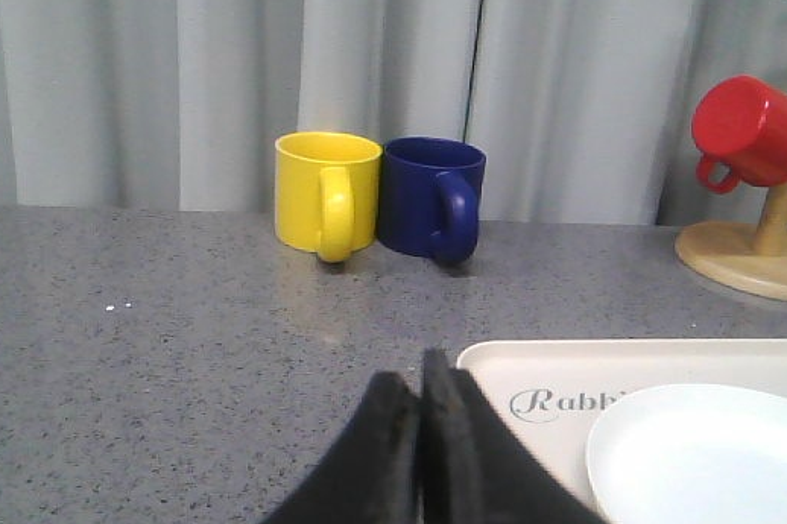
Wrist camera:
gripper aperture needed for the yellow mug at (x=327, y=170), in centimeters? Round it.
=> approx. 8 cm
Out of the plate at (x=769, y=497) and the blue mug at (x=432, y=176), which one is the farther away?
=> the blue mug
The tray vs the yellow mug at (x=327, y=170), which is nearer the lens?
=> the tray
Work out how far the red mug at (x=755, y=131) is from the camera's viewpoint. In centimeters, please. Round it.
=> approx. 55 cm
